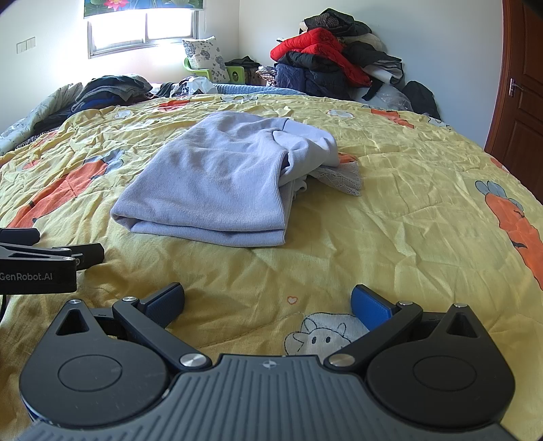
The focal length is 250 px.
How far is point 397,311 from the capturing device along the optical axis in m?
0.088

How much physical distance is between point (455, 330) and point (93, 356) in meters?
0.116

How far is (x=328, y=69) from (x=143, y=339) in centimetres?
159.6

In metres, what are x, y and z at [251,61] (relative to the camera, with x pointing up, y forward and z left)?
(1.735, 2.258, 0.170)

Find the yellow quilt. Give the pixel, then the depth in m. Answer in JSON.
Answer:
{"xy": [390, 221], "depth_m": 0.201}

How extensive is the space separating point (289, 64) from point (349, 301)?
5.408 feet

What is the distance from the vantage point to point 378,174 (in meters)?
0.270

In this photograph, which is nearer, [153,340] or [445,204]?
[153,340]

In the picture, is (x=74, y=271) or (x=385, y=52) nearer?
(x=74, y=271)

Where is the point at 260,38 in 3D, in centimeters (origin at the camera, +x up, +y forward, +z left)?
(198.4, 212.6, 8.0)

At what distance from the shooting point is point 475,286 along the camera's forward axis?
13.9 cm

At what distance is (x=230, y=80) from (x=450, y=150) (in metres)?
2.241

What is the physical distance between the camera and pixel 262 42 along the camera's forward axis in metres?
2.142

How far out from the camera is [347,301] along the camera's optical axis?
0.458 feet

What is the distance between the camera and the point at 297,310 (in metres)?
0.135

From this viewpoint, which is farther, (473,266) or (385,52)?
(385,52)

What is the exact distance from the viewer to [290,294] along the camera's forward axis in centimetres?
14.3

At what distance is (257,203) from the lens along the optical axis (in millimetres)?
179
